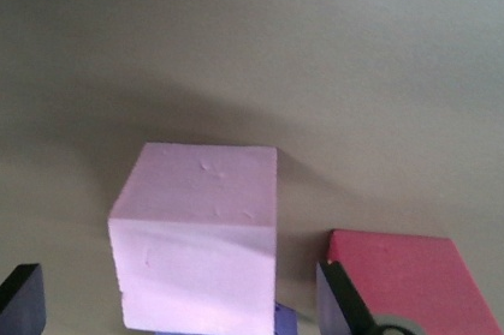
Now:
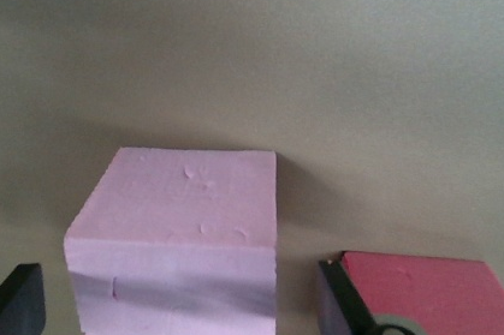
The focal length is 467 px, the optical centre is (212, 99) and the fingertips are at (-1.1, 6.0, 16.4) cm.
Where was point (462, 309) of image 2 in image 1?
[429, 279]
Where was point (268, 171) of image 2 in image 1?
[270, 164]
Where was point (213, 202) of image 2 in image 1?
[225, 190]
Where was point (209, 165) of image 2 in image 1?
[221, 158]
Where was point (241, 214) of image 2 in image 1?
[248, 200]
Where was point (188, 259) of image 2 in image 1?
[206, 235]
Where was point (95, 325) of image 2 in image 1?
[131, 287]
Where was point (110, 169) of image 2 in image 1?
[139, 162]
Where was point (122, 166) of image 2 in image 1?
[149, 159]
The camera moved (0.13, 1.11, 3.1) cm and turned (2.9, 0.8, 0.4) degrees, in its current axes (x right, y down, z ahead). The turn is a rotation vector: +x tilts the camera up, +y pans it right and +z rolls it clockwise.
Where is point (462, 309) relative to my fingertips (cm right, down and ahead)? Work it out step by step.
Match in image 1: (429, 279)
Lens distortion: small
With the camera's turn undone = (429, 279) rotated by (-2.9, -0.8, -0.4) degrees = (427, 304)
Disparity in x = 427 − 462 = -35 px
Pixels from centre = 427 − 212 = 215 px
Depth = (focal length × move right − pixels from centre × move ahead) ÷ disparity = (467 × 0.13 − 215 × 3.1) ÷ (-35) = (60.71 − 666.5) ÷ (-35) = -605.79 ÷ (-35) = 17.3 cm
Right of the camera ≈ 9.4 cm
Down from the camera ≈ 7.9 cm
From the fingertips = (right, down, depth) − fingertips = (9.4, 7.9, 17.3) − (-1.1, 6.0, 16.4) = (10.5, 1.9, 0.9) cm
Would the fingertips close on that exact spot? no
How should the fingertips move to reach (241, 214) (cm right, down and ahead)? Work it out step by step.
Match in image 1: (248, 200)
Lens distortion: small, but the point shifts too little to triangulate reliably
Depth by eye ≈ 14.4 cm
Right of the camera = (x − centre x) × depth ÷ focal length = (241 − 212) × 14.4 ÷ 467 = 0.9 cm
Down from the camera = (y − centre y) × depth ÷ focal length = (214 − 99) × 14.4 ÷ 467 = 3.5 cm
From the fingertips = (right, down, depth) − fingertips = (0.9, 3.5, 14.4) − (-1.1, 6.0, 16.4) = (2.0, -2.5, -2.0) cm
Would the fingertips close on that exact spot? no
